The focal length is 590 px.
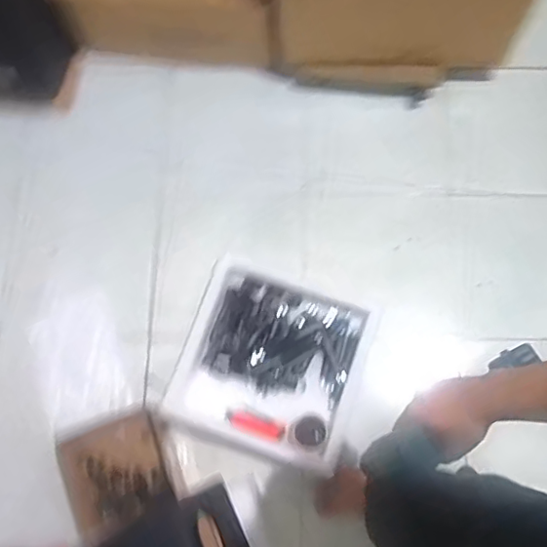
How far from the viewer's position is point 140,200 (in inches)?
66.73

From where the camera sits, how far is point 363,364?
4.784ft

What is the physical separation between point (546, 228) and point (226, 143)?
0.927 meters

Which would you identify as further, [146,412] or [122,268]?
[122,268]

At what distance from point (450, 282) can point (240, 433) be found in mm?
679

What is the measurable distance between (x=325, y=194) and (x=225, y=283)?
368 millimetres

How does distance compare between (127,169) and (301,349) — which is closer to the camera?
(301,349)

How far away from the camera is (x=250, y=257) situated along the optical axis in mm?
1718

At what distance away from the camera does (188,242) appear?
1.675m

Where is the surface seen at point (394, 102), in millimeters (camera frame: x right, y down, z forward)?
(356, -502, 1719)

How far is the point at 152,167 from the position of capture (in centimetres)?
172.0

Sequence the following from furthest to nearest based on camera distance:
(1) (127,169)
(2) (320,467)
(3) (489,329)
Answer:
1. (1) (127,169)
2. (3) (489,329)
3. (2) (320,467)

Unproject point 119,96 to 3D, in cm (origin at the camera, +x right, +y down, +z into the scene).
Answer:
(-45.0, -52.1, 175.8)

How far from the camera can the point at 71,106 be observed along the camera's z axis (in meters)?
1.749

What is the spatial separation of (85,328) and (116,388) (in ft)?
0.650

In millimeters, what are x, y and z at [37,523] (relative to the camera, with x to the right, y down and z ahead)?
(-599, 635, 1552)

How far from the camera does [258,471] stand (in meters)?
1.510

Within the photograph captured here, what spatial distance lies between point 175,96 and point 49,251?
57.2 cm

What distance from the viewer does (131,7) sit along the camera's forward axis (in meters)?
1.695

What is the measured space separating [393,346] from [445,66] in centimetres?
81.9

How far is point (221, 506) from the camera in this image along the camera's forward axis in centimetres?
126.9

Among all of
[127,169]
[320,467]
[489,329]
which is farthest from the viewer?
[127,169]
